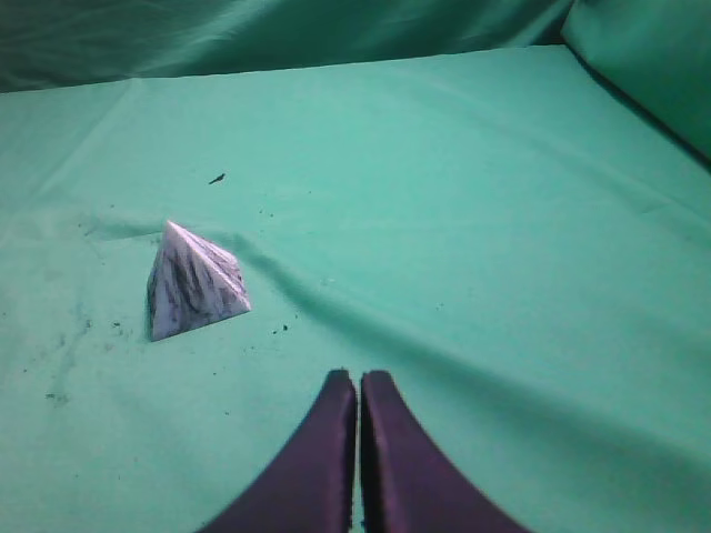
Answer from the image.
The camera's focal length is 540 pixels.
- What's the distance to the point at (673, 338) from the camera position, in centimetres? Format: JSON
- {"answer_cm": 28.3}
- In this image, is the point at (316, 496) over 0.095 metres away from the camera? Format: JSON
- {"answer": false}
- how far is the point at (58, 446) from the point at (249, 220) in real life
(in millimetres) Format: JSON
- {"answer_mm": 192}
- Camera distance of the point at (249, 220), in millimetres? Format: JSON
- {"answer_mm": 407}
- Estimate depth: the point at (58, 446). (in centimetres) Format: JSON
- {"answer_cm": 27.1}
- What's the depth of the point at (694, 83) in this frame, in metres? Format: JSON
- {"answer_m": 0.374}
